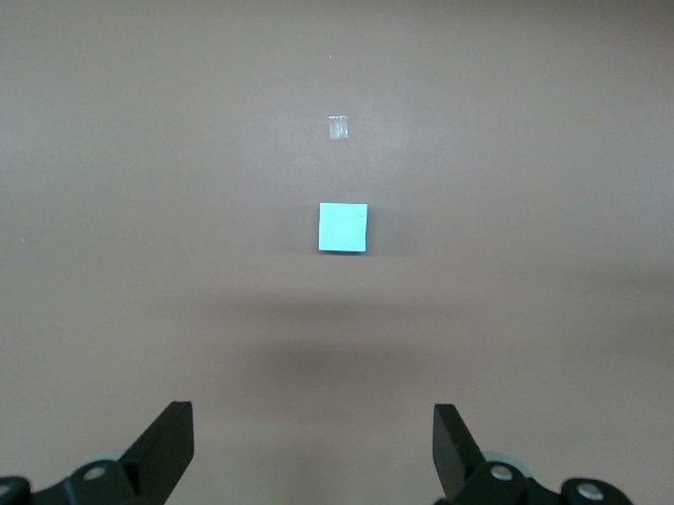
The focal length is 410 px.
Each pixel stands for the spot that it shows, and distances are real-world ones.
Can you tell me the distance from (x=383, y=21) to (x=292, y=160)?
0.699ft

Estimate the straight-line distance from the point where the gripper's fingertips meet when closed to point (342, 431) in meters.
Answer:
0.475

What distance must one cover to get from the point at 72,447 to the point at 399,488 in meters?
0.494

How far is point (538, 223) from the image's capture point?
55.6 centimetres

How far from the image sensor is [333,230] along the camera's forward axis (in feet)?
1.709

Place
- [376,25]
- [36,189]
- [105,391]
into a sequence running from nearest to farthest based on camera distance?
[376,25] < [36,189] < [105,391]

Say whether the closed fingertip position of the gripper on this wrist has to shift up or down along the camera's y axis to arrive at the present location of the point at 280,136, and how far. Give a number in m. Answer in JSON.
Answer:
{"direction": "up", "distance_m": 0.224}

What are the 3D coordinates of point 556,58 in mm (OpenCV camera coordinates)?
(281, -259, 526)

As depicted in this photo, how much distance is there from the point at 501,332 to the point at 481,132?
279 mm

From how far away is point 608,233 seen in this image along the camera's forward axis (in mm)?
557

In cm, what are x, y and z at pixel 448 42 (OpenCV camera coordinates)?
(14.0, -27.8, 52.5)

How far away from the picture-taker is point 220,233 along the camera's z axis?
56.4 cm

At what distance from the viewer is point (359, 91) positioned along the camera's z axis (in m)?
0.535

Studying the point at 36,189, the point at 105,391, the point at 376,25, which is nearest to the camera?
the point at 376,25

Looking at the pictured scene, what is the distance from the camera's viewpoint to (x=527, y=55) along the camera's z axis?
1.725 feet

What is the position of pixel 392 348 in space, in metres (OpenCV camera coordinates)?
(0.074, 0.131, 0.581)

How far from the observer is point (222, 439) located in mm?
601

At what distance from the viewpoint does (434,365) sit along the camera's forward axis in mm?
583

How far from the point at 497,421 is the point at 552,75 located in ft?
1.589

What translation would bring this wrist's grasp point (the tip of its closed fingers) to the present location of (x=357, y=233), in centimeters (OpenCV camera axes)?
(3.2, -9.3, 35.5)

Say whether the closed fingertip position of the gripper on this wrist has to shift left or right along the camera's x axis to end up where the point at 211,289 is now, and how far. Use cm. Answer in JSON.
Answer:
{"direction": "left", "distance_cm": 17.1}

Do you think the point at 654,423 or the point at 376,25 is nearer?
the point at 376,25

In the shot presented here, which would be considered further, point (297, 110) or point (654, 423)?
point (654, 423)

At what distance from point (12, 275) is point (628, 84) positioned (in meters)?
0.881

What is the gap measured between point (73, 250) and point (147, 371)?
0.660 feet

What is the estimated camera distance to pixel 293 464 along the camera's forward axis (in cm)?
60.5

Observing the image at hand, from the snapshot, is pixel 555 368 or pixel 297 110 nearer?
pixel 297 110
